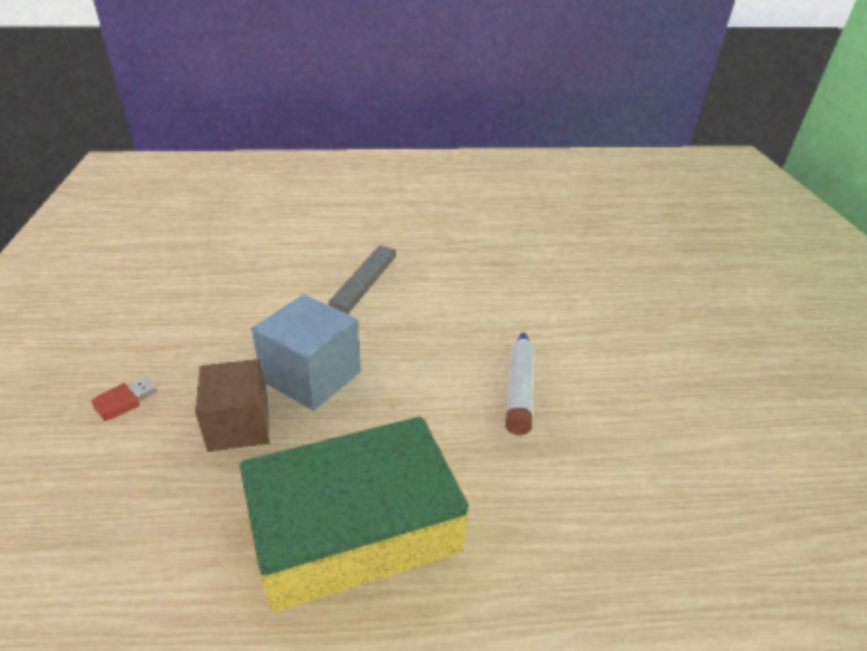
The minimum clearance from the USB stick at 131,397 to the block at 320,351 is 2 in.
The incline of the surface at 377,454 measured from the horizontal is 0°.
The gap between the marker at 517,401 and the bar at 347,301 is 4 in.
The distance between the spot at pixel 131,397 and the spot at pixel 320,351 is 4 in.
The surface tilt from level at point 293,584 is 90°.
